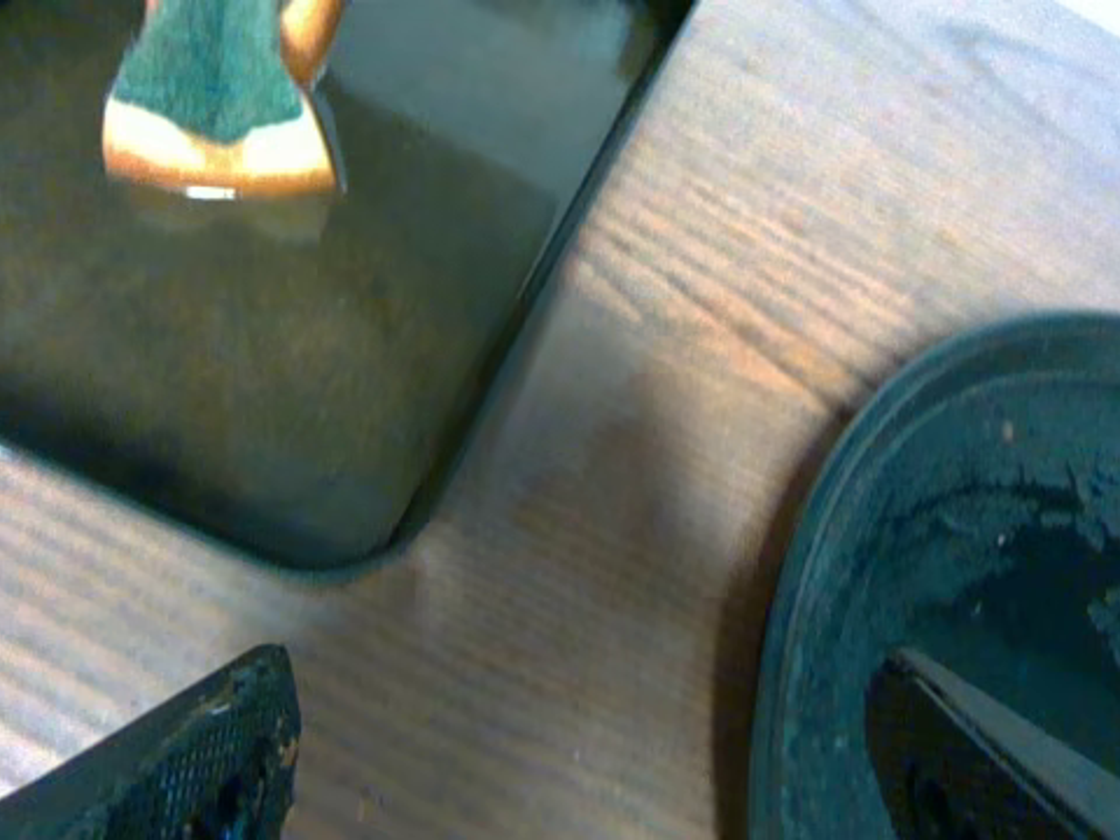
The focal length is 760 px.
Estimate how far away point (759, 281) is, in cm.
26.3
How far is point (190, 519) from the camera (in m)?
0.175
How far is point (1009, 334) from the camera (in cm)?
25.9
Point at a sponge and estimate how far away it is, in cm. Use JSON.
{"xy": [208, 117], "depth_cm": 19.3}
